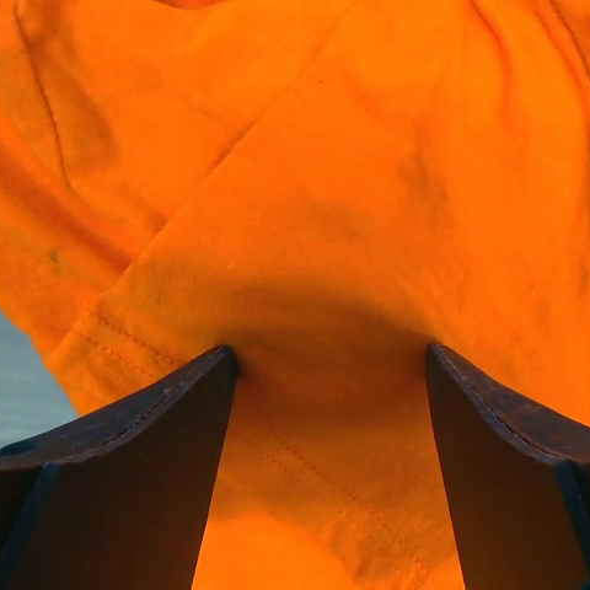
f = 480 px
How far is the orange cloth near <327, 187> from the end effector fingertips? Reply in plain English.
About 5.0 cm straight-line.
